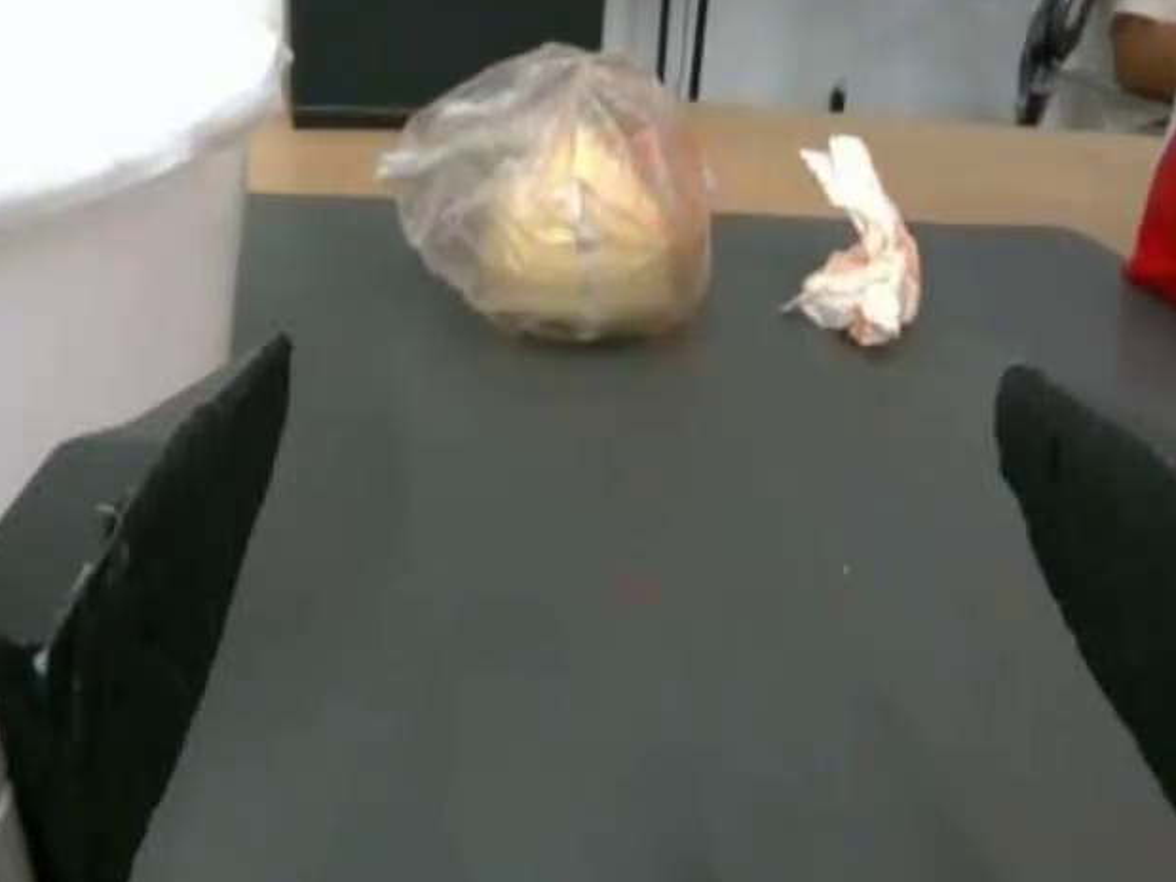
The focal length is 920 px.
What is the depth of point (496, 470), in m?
0.28
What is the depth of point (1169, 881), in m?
0.18
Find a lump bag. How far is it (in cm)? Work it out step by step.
Location: (550, 198)
Edge pixels: (425, 266), (698, 146)
Size in the image = √((698 - 425)² + (266 - 146)²) = 298 px
Physical size ≈ 10.7 cm
Depth = focal length · physical size / size in the image = 920 · 10.7 / 298 = 33.0 cm
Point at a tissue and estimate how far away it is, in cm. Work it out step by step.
Location: (859, 270)
Edge pixels: (847, 337), (869, 148)
Size in the image = √((869 - 847)² + (337 - 148)²) = 190 px
Physical size ≈ 7.9 cm
Depth = focal length · physical size / size in the image = 920 · 7.9 / 190 = 38.3 cm
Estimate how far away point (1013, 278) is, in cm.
46.5
